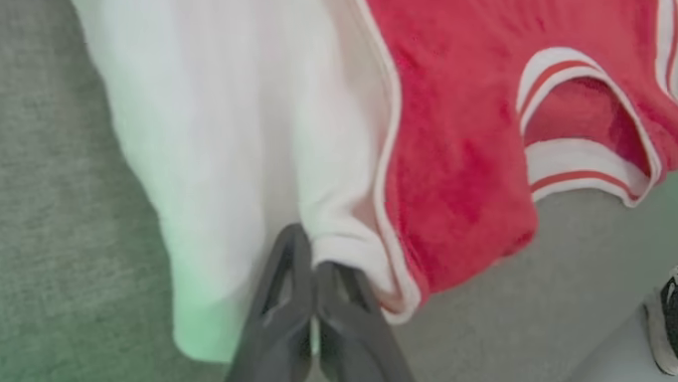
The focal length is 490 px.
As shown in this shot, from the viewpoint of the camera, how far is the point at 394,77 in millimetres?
136

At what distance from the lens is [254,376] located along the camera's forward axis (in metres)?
0.07

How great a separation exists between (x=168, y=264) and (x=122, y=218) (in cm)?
1.4

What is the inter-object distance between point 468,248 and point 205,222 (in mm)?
83

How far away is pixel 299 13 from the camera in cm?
12.7

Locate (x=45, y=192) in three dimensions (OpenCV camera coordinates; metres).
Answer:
(-0.059, 0.000, 0.095)

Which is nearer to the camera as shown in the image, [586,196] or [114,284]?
[114,284]

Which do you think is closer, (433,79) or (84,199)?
(84,199)

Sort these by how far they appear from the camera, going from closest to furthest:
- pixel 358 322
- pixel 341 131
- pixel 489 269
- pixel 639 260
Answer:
pixel 358 322
pixel 341 131
pixel 489 269
pixel 639 260

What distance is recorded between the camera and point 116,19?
9.5 centimetres

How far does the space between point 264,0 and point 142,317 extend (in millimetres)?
82

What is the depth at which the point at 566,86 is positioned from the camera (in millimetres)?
209

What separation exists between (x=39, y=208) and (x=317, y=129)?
63 mm

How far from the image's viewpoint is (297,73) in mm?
123

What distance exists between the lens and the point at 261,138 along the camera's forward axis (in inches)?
4.45

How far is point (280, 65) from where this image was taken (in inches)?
4.78

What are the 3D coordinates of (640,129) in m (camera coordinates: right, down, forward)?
(0.146, -0.030, 0.239)

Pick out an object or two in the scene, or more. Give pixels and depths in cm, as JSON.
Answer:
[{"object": "garment", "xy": [465, 18], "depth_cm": 16.3}]
